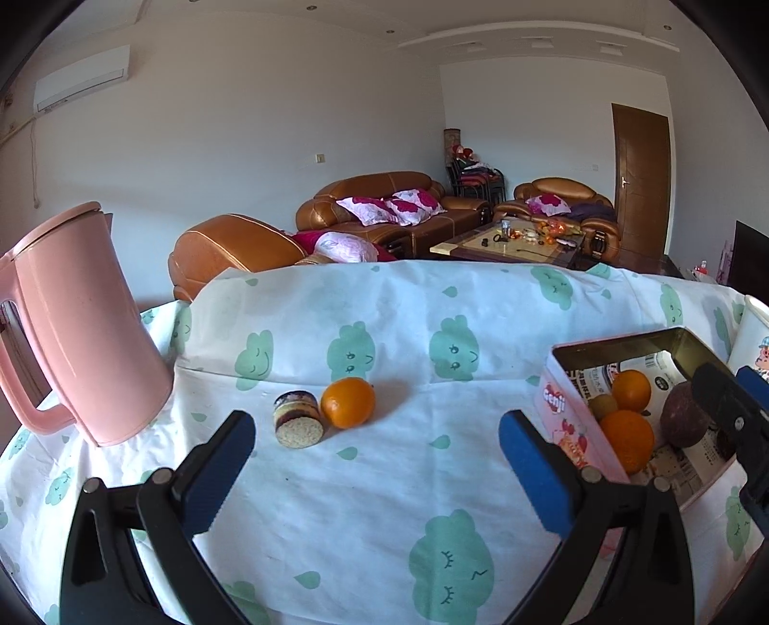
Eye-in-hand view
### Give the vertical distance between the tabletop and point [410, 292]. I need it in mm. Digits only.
46

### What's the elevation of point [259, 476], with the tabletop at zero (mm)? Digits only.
0

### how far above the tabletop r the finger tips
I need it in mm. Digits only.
68

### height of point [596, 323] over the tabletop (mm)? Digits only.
31

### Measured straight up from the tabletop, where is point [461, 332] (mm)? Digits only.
21

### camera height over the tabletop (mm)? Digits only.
166

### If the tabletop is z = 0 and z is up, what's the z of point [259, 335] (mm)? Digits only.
26

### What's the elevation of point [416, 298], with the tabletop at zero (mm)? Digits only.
42

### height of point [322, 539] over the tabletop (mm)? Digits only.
0

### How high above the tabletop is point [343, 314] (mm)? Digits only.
32

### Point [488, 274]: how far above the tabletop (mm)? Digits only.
58

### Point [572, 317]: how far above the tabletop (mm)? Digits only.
34

